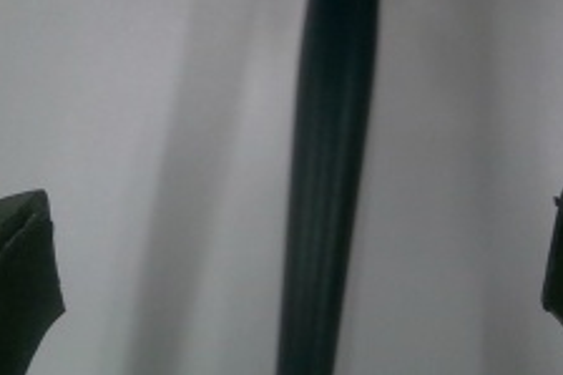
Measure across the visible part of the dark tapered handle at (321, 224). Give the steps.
Actual size ~ 1.2 cm
Edge pixels: (291, 221), (351, 227)
Apparent size = sqrt((351 - 291)**2 + (227 - 221)**2) = 60 px
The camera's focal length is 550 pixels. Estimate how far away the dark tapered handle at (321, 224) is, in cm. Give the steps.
Depth = focal length * actual size / apparent size = 550 * 1.2 / 60 = 11.0 cm
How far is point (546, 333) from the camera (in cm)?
15.5
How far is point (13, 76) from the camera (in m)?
0.163
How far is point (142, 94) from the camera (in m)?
0.165
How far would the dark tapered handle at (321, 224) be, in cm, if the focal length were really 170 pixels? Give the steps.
Depth = focal length * actual size / apparent size = 170 * 1.2 / 60 = 3.4 cm
